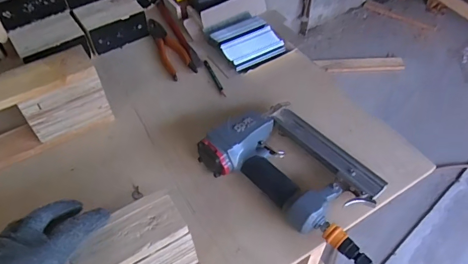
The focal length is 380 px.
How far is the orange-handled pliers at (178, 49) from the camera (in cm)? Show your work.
Opposite edges: (149, 19), (197, 72)
Actual span across the line of sight ~ 14.1 cm
Span in pixels = sqrt((197 - 149)**2 + (72 - 19)**2) = 72 px
Depth = focal length * actual span / span in pixels = 380 * 14.1 / 72 = 74.4 cm
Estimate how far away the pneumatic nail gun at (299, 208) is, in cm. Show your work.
Opposite edges: (198, 142), (387, 184)
Actual span across the line of sight ~ 27.2 cm
Span in pixels = sqrt((387 - 198)**2 + (184 - 142)**2) = 194 px
Depth = focal length * actual span / span in pixels = 380 * 27.2 / 194 = 53.3 cm
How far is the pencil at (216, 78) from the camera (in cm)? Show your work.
Opposite edges: (204, 60), (225, 96)
Actual span across the line of sight ~ 7.6 cm
Span in pixels = sqrt((225 - 204)**2 + (96 - 60)**2) = 42 px
Depth = focal length * actual span / span in pixels = 380 * 7.6 / 42 = 68.8 cm
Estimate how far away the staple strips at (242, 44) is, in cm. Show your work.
Opposite edges: (208, 37), (287, 51)
Actual span across the line of sight ~ 15.5 cm
Span in pixels = sqrt((287 - 208)**2 + (51 - 37)**2) = 80 px
Depth = focal length * actual span / span in pixels = 380 * 15.5 / 80 = 73.6 cm
